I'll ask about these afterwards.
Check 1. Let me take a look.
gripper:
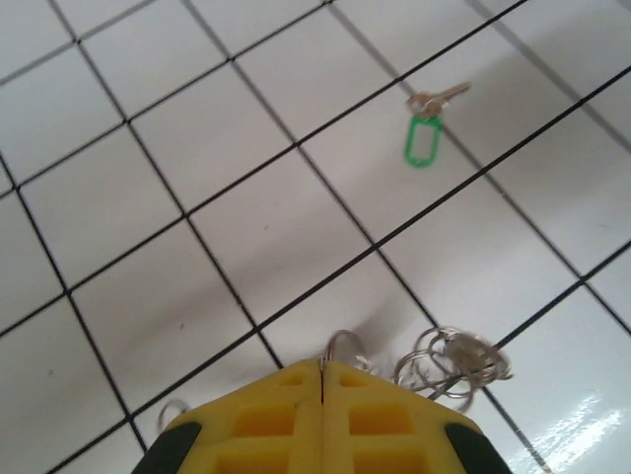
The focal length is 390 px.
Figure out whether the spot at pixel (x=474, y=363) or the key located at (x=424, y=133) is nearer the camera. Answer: The spot at pixel (x=474, y=363).
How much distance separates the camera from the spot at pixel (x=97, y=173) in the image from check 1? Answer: About 11.9 in.
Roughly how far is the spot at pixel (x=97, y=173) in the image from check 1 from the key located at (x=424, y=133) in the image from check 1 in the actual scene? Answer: About 10.1 in.
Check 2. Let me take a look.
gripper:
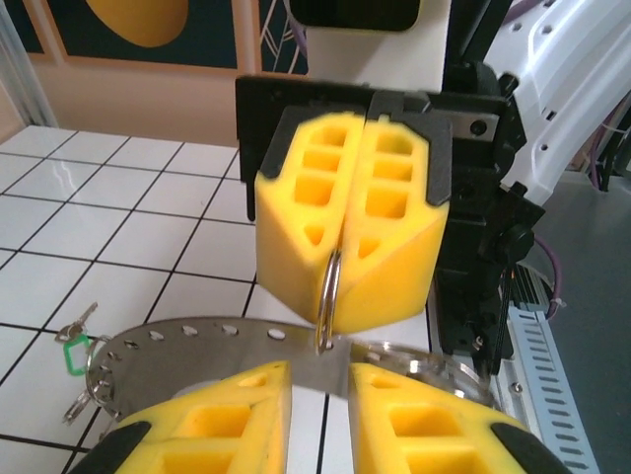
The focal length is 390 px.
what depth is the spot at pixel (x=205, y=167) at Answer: About 24.7 in.
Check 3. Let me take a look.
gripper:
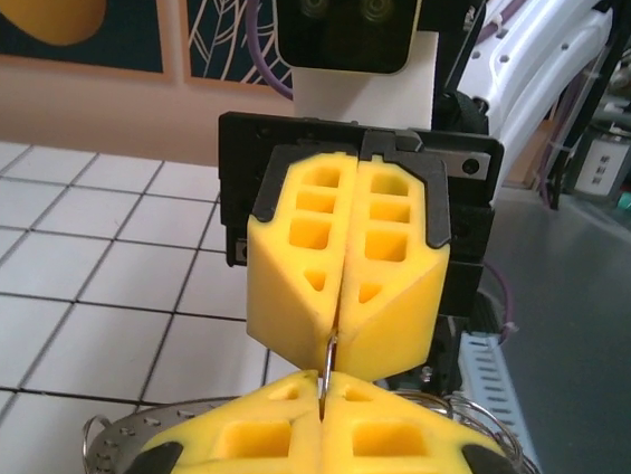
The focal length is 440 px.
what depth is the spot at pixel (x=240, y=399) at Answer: About 3.1 in.
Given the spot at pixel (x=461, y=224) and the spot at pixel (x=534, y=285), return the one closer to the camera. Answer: The spot at pixel (x=461, y=224).
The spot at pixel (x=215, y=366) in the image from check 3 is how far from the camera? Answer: About 15.7 in.
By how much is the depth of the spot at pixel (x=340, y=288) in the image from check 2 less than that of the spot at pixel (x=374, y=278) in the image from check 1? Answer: 7.3 in.
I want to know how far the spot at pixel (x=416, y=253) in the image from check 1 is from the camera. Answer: About 10.7 in.
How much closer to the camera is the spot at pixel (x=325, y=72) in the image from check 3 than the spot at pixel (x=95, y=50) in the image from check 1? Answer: 7.1 in.
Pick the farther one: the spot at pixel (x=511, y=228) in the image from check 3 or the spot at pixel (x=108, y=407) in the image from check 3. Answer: The spot at pixel (x=511, y=228) in the image from check 3.
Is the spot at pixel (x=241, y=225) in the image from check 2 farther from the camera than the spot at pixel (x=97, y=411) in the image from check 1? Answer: Yes.
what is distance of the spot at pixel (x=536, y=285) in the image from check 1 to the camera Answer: About 10.3 in.
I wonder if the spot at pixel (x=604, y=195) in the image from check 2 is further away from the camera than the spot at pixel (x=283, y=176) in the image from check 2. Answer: Yes.
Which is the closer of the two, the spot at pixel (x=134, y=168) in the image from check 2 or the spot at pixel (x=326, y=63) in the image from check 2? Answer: The spot at pixel (x=326, y=63) in the image from check 2.
